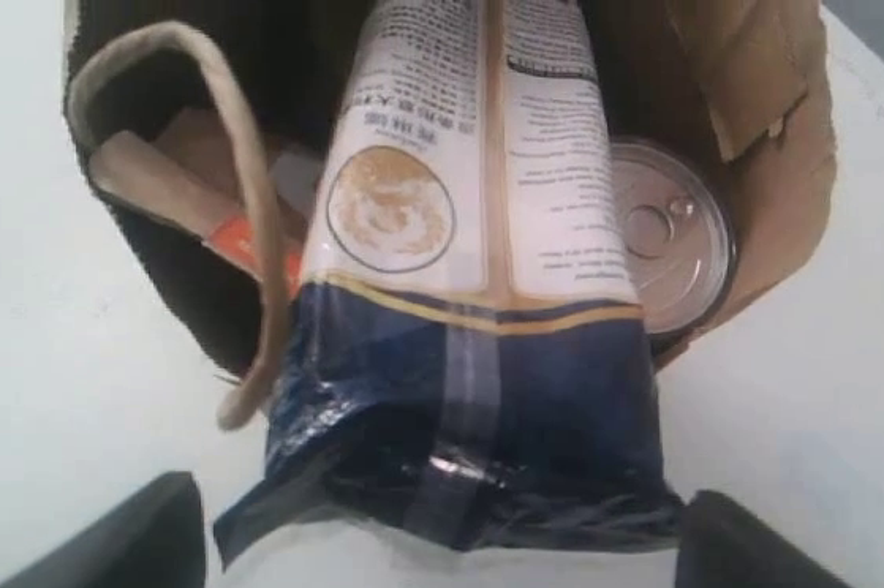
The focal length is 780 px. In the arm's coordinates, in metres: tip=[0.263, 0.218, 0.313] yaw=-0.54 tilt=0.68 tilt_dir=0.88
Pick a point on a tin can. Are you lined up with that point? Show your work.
Tin can: pixel (668, 237)
Going straight down, the gripper lands at: (367, 583)
Offset right in the image ≈ 0.065 m
Offset up in the image ≈ 0.084 m
Image right, in the arm's axes = (cos(yaw), sin(yaw)) = (cos(-0.54), sin(-0.54)) = (0.858, -0.514)
Image up, in the arm's axes = (-sin(yaw), cos(yaw)) = (0.514, 0.858)
Move = offset right * image right + offset up * image up = 0.065 * (0.858, -0.514) + 0.084 * (0.514, 0.858) = (0.099, 0.039) m
Goal = tip + move = (0.263, 0.218) + (0.099, 0.039) = (0.362, 0.257) m
Distance to move = sqrt(0.099^2 + 0.039^2) = 0.106 m
Lined up (within 0.02 m)? 0.106 >= 0.02, so no
